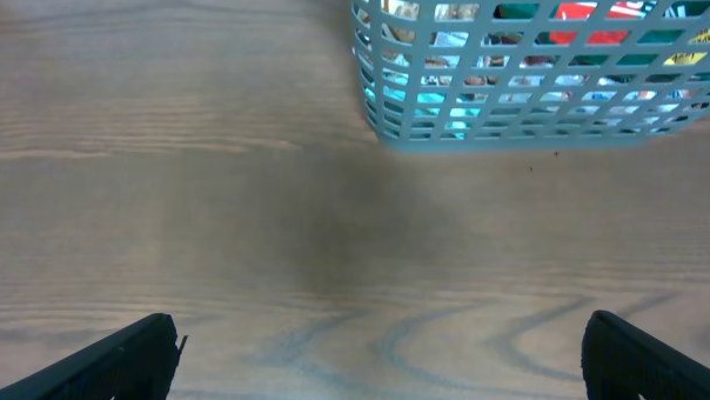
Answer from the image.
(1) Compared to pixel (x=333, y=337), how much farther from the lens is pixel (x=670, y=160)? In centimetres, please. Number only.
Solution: 7.6
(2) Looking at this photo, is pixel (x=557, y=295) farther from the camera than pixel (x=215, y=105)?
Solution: No
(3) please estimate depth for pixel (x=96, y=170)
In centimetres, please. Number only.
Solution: 42.4
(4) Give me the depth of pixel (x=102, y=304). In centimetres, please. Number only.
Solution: 36.6
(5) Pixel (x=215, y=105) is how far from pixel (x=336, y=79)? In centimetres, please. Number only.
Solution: 15.0
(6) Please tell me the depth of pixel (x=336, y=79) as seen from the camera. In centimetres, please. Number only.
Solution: 47.6
